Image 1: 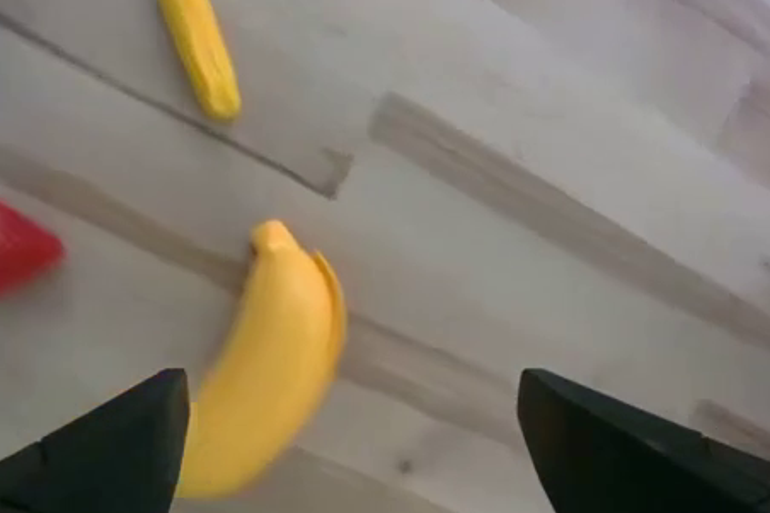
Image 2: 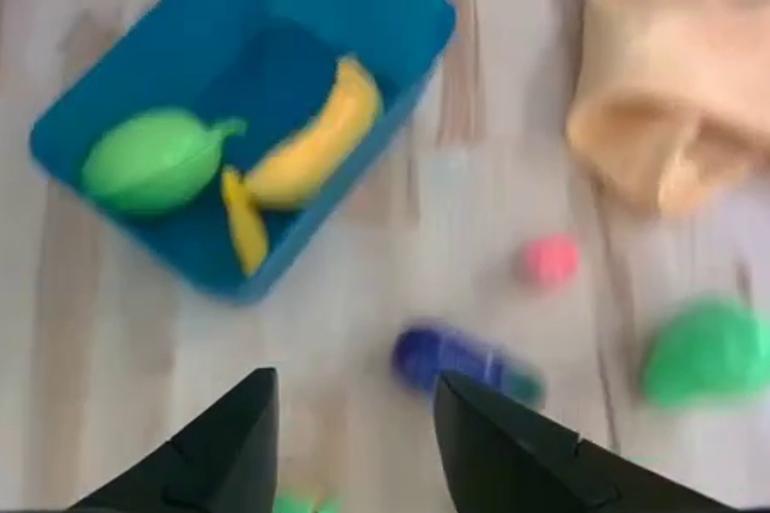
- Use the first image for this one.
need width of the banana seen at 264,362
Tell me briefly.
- The banana seen at 264,362 is roughly 1.5 inches across.
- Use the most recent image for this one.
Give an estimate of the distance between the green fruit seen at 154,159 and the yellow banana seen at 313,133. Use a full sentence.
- The vector from the green fruit seen at 154,159 to the yellow banana seen at 313,133 has a length of 3.2 inches.
